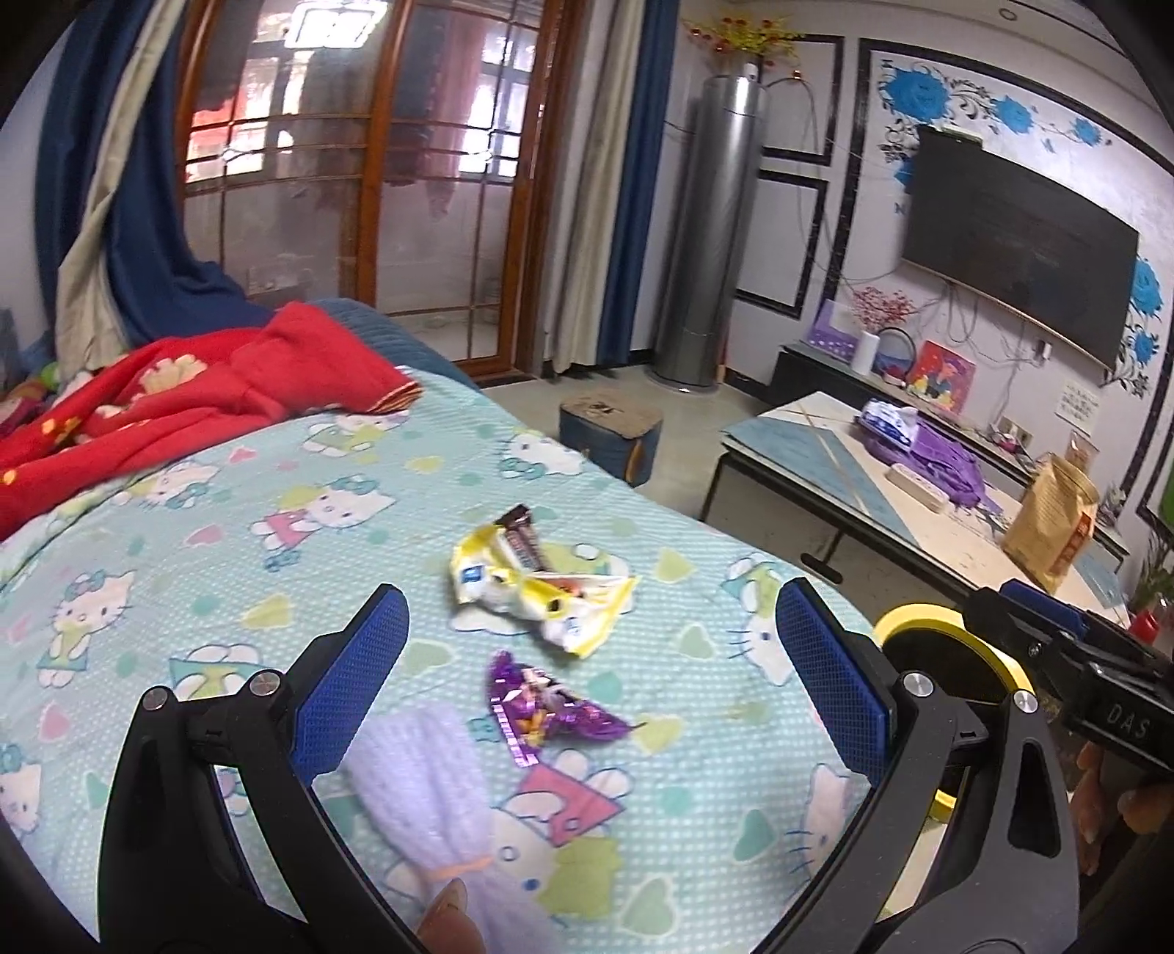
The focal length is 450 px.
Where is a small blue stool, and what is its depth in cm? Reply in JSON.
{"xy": [609, 428], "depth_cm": 131.6}
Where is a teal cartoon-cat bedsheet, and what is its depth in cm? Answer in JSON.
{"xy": [711, 836], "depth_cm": 15.5}
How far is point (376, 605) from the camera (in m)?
0.091
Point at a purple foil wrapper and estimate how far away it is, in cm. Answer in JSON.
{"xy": [532, 707], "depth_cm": 20.3}
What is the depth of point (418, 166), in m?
1.465
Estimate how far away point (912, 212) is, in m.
1.455
